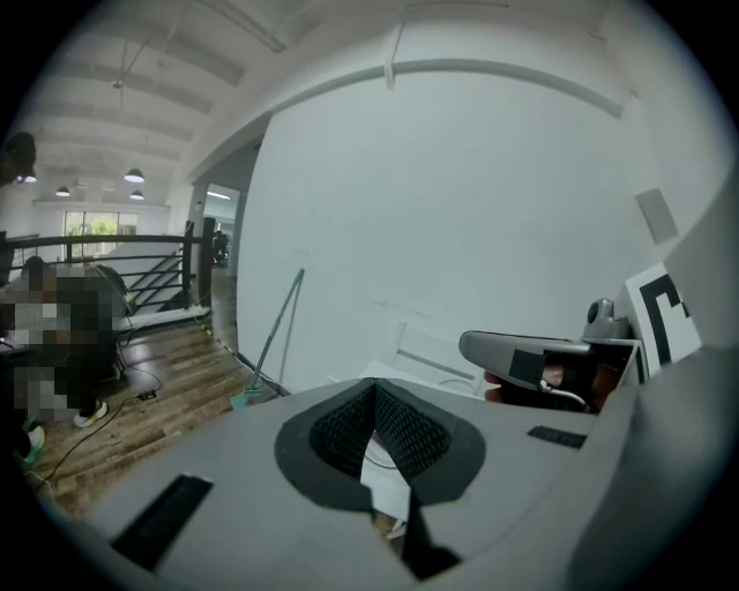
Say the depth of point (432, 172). 55.8cm
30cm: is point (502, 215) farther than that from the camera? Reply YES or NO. YES
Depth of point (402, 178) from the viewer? 60.7cm
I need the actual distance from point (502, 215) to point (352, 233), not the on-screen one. 57.7cm
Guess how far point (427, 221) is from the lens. 59.0cm
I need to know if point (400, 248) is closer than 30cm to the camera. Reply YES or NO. NO
